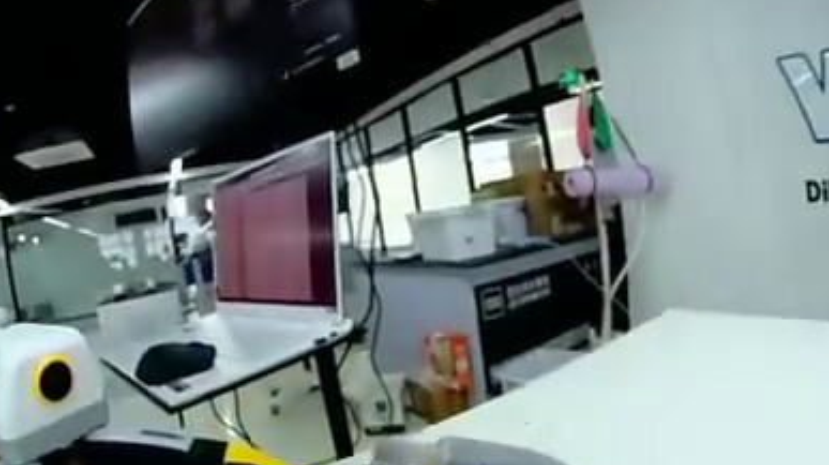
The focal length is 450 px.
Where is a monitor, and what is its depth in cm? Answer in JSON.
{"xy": [275, 206], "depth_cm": 64.9}
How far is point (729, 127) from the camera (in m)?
1.724
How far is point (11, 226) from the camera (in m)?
4.615
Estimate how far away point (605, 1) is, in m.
2.081
